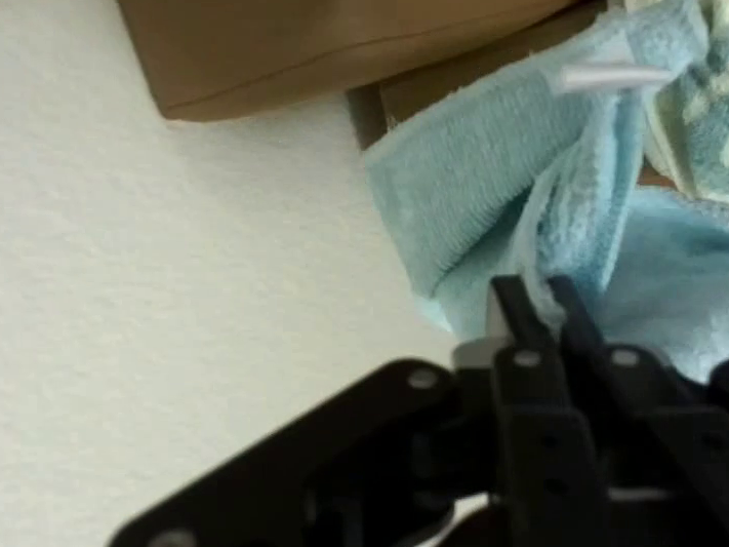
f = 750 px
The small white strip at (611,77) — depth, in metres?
0.156 metres
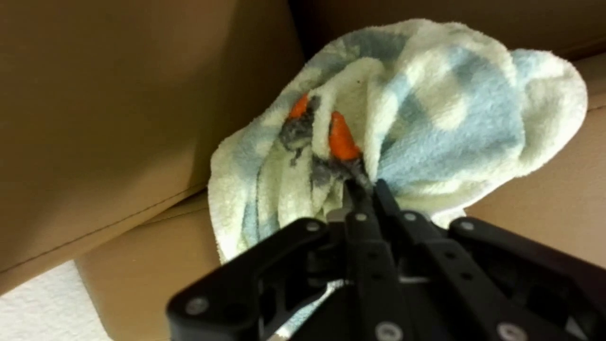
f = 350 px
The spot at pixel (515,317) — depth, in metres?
0.073 metres
